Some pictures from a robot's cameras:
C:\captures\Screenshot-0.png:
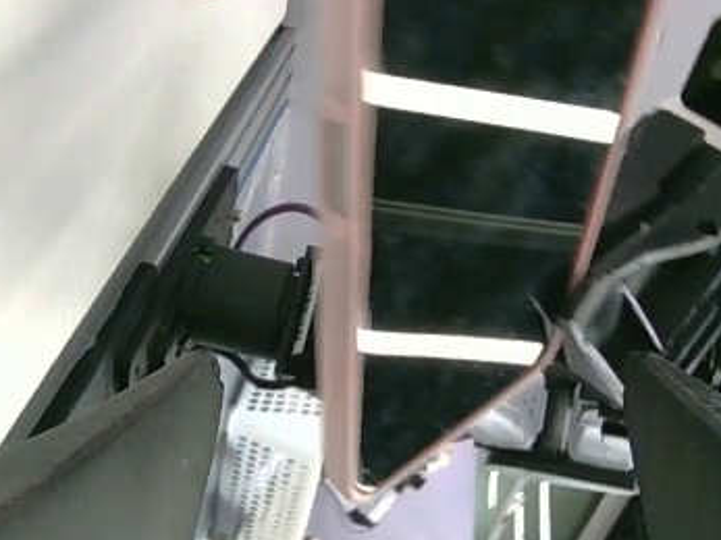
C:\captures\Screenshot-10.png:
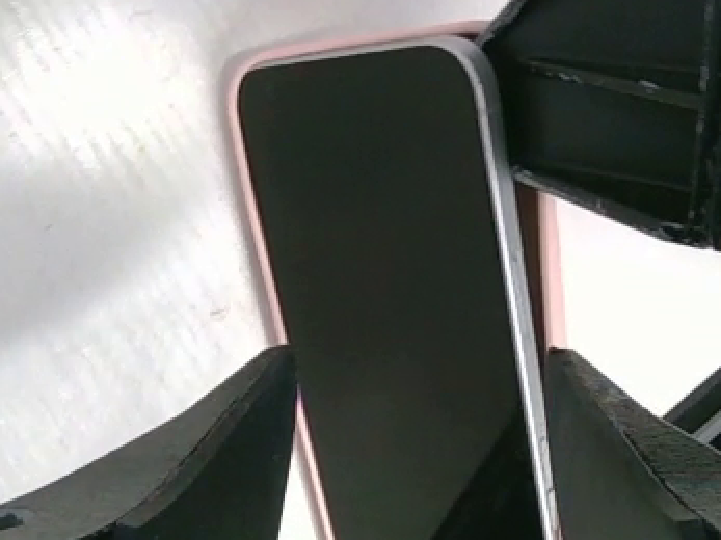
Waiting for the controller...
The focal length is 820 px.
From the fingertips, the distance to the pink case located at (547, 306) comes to 4.1 centimetres.
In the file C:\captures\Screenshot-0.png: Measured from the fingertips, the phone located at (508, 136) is 4.6 centimetres away.
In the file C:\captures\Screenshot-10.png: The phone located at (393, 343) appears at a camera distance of 19.5 centimetres.
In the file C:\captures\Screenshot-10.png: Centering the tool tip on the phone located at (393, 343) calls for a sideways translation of 0.7 centimetres to the left.
